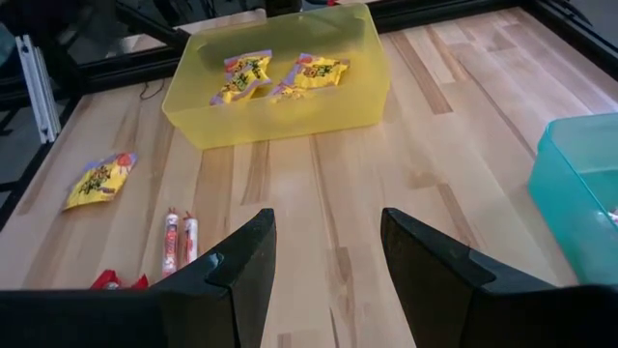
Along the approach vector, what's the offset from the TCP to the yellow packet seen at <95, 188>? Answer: 23.7 centimeters
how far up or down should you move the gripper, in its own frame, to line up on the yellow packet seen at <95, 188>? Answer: 9.0 centimeters down
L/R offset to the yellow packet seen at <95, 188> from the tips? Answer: 25.7 centimeters to the left
